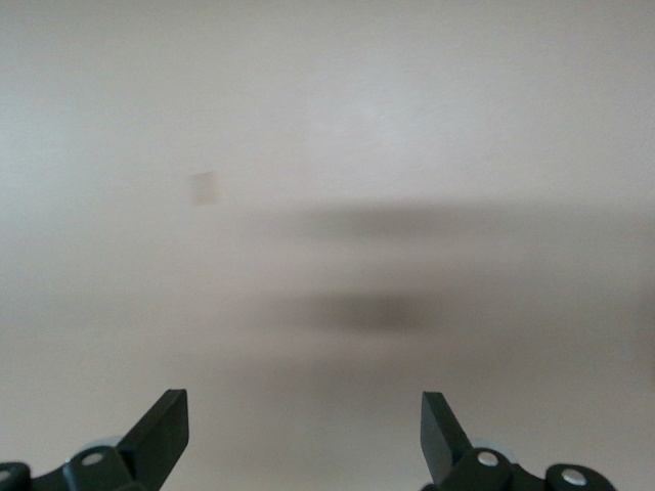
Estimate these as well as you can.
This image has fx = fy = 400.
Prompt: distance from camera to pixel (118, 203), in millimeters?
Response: 391 mm

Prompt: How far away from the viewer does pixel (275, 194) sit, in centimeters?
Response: 37 cm

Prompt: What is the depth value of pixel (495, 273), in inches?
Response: 14 in

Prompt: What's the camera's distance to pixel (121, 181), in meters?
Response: 0.39 m

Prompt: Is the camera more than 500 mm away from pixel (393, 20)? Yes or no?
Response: no

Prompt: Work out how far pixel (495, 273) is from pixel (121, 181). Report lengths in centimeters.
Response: 36 cm

